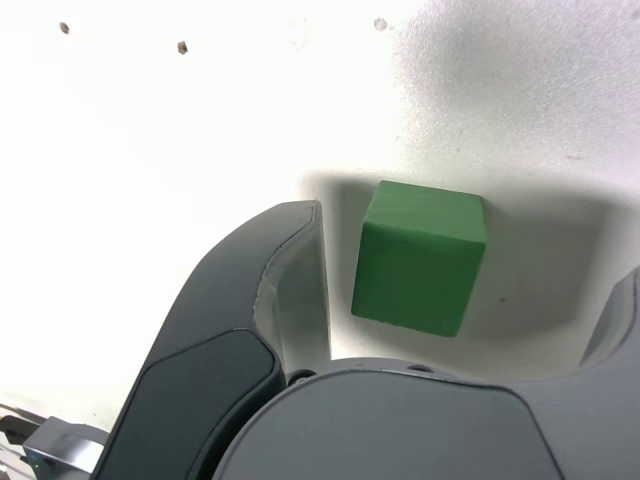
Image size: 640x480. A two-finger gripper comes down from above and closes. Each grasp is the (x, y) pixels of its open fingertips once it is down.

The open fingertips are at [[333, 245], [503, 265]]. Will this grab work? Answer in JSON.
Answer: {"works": true}

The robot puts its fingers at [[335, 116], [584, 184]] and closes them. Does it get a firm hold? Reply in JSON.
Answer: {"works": false, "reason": "misses"}

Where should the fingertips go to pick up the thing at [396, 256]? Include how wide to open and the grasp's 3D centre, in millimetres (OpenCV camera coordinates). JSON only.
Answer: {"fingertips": [[342, 228], [497, 255]], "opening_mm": 62, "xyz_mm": [40, 0, 158]}

